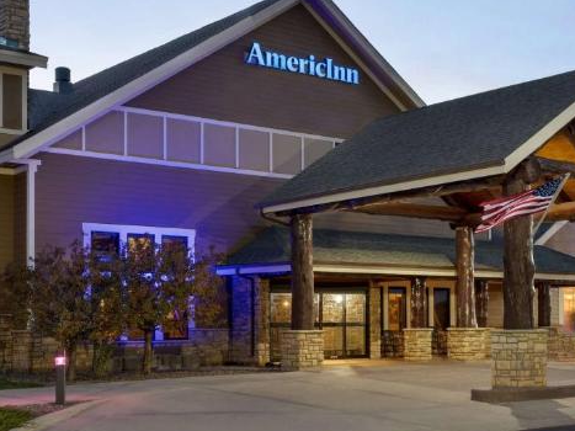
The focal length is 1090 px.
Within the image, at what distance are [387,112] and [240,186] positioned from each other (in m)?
6.58

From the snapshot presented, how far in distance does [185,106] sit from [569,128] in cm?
1266

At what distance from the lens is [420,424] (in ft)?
58.2

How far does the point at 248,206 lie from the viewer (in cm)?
3331

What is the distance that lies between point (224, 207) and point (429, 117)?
7350 mm

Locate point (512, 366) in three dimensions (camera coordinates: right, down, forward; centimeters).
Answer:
(445, 298, 2143)

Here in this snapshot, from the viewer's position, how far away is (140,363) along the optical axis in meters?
30.0

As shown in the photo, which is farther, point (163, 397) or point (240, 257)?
point (240, 257)

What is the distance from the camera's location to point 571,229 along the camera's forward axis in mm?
41867

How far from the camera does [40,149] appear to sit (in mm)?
28989

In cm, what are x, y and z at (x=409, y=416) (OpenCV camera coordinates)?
(208, 341, 1865)

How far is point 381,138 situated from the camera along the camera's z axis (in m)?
29.3

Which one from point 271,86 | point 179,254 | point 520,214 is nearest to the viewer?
point 520,214

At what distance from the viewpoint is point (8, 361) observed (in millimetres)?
29374

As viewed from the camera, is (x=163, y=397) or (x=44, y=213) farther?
(x=44, y=213)

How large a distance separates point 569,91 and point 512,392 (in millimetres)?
6913

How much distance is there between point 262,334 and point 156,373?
424 cm

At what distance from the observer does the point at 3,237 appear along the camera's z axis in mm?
29954

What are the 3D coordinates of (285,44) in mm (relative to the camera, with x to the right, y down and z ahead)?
(-79, -5409, 34357)

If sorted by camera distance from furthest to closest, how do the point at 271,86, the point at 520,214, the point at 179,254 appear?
1. the point at 271,86
2. the point at 179,254
3. the point at 520,214

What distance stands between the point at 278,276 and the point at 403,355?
5.44m

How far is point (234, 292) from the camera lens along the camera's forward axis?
3244cm
